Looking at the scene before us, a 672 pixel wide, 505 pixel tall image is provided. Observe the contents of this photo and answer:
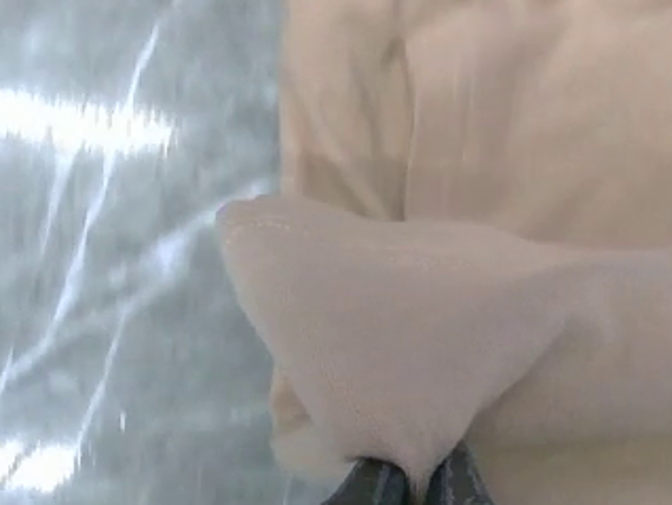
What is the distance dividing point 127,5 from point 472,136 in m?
0.122

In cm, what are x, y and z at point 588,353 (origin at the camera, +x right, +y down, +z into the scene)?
(5.1, 2.0, 16.2)

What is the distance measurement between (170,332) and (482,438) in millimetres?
164

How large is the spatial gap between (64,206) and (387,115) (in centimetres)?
11.2

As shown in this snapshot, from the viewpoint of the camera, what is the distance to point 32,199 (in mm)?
289

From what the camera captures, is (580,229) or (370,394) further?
(580,229)

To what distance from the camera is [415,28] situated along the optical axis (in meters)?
0.294

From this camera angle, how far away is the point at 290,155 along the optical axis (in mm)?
297

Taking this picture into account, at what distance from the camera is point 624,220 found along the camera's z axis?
30.6 centimetres

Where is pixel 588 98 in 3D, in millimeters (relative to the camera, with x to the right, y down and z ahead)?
(95, -58, 308)

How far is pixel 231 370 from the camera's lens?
29.9cm

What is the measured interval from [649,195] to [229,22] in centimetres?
16.4

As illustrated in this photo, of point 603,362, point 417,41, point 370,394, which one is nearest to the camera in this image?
point 370,394

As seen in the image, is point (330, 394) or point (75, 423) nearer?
point (330, 394)

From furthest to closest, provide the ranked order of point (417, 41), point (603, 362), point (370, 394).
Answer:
point (417, 41) → point (603, 362) → point (370, 394)

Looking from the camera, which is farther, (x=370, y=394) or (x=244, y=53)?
(x=244, y=53)

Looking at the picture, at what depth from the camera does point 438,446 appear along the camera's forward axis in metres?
0.127

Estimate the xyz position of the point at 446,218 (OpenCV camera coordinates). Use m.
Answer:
(0.040, -0.012, 0.298)

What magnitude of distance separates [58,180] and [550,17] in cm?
18.1

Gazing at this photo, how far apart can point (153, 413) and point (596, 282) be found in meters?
0.180

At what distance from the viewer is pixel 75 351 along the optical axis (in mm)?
292

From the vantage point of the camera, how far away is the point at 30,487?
29.1cm

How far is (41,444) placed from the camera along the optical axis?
11.46 inches
